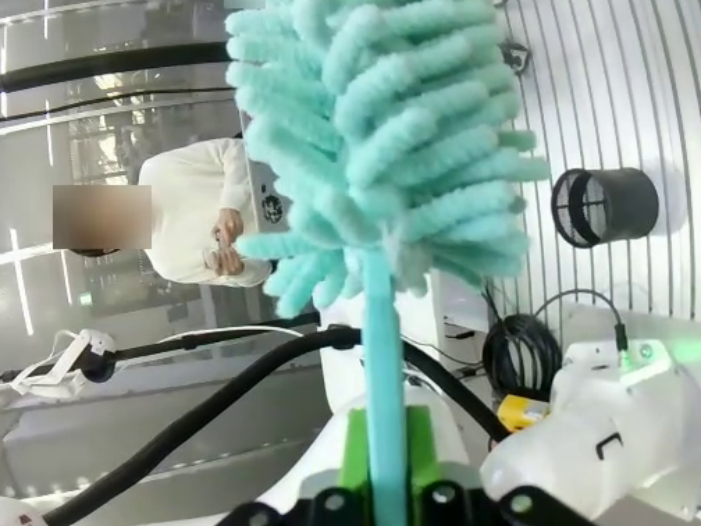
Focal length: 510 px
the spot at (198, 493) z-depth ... 2.2 meters
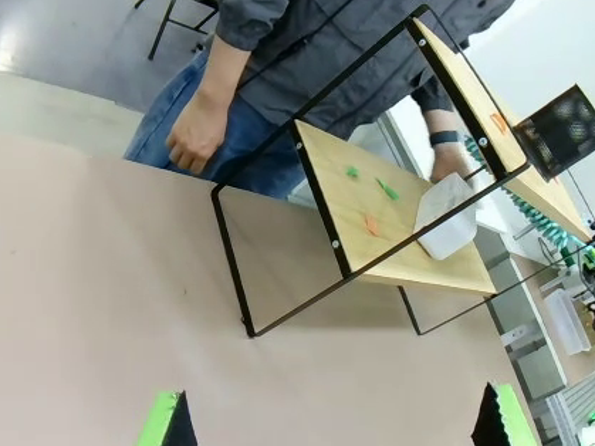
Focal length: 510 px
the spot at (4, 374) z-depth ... 0.4 meters
